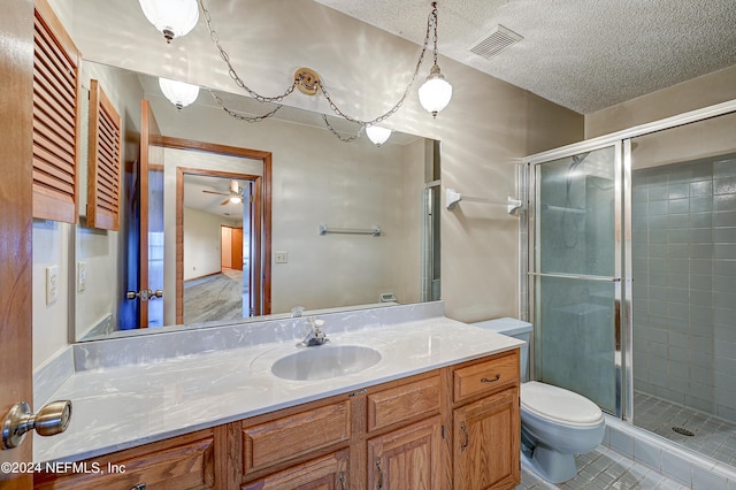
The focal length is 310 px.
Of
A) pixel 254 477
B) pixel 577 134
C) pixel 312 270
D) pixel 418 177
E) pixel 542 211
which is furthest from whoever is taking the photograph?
pixel 577 134

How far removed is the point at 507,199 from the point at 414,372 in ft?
5.36

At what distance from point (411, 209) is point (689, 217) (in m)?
2.22

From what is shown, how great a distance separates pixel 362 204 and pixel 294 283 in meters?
0.58

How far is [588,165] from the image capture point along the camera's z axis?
6.97ft

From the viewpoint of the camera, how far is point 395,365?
3.91 feet

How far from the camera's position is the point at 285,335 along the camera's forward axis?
1.46 meters

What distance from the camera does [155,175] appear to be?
1.29 meters

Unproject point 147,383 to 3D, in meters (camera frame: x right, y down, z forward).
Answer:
(-0.73, 0.46, 1.02)

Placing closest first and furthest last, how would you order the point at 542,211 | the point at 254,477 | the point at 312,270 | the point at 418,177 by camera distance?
1. the point at 254,477
2. the point at 312,270
3. the point at 418,177
4. the point at 542,211

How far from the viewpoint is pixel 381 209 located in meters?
1.81

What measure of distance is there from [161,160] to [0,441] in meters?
1.13

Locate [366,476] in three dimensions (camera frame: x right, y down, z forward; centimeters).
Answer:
(-1, 80, 107)

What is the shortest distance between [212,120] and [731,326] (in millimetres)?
3509

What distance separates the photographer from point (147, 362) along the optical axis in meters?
1.19

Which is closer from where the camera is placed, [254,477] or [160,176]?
[254,477]

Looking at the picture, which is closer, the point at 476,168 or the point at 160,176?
the point at 160,176

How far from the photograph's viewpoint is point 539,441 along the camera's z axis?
5.53ft

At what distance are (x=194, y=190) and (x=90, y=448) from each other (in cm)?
98

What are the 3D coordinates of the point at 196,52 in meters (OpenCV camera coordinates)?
(-0.72, -0.81, 1.30)

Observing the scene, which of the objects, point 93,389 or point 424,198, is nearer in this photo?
point 93,389

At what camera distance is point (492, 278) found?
2.23m

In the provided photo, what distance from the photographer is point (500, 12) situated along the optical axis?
163 centimetres
